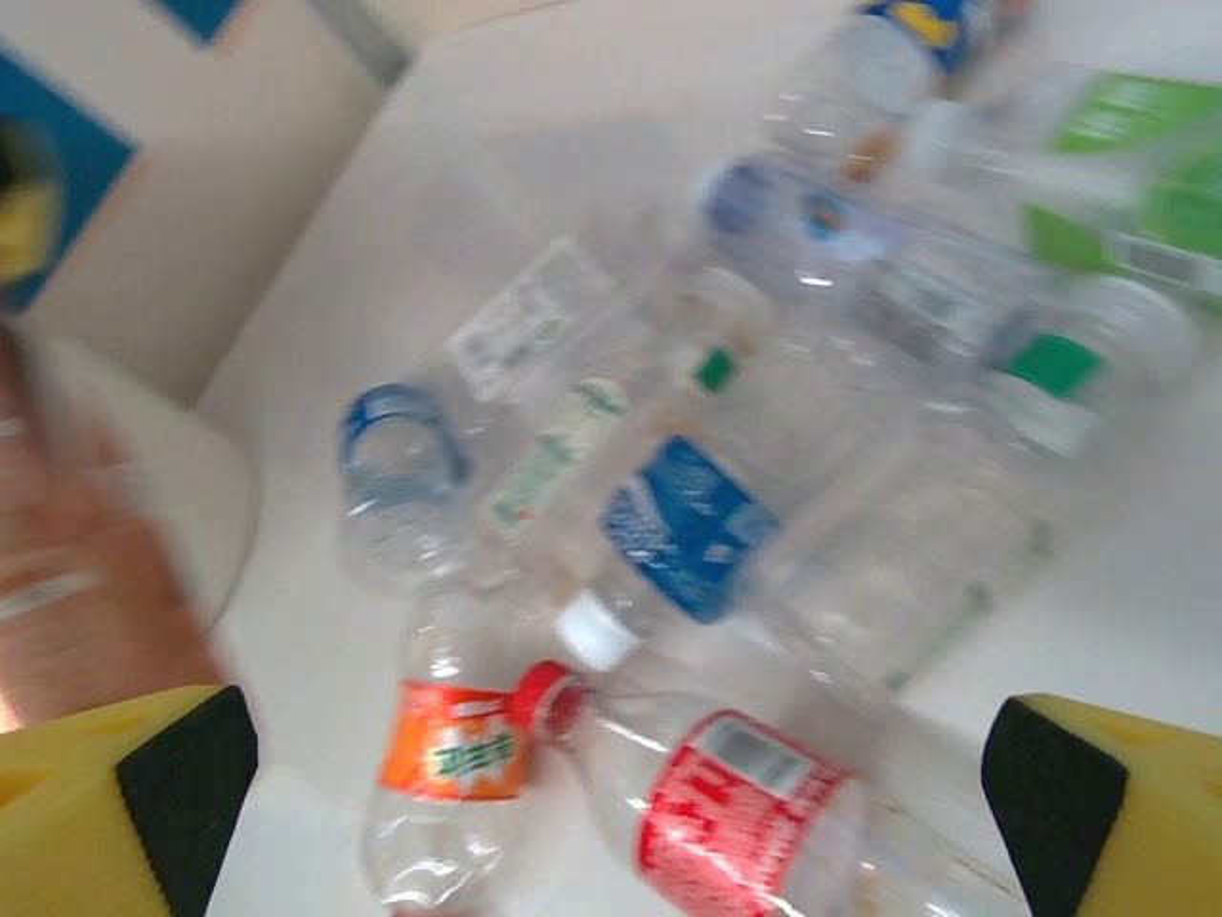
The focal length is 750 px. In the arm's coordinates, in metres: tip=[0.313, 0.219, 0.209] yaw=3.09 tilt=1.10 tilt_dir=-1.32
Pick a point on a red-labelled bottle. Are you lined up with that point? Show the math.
Red-labelled bottle: at (764, 812)
Going straight down, the gripper lands at: (920, 841)
Error right in the image ≈ -0.030 m
Error up in the image ≈ 0.003 m
Image right, in the arm's axes = (cos(yaw), sin(yaw)) = (cos(3.09), sin(3.09)) = (-0.999, 0.052)
Image up, in the arm's axes = (-sin(yaw), cos(yaw)) = (-0.052, -0.999)
Move = error right * image right + error up * image up = -0.030 * (-0.999, 0.052) + 0.003 * (-0.052, -0.999) = (0.030, -0.005) m
Goal = tip + move = (0.313, 0.219) + (0.030, -0.005) = (0.343, 0.214) m
Length of the move = sqrt(0.030^2 + (-0.005)^2) = 0.030 m
Lined up (within 0.02 m)? 0.030 >= 0.02, so no
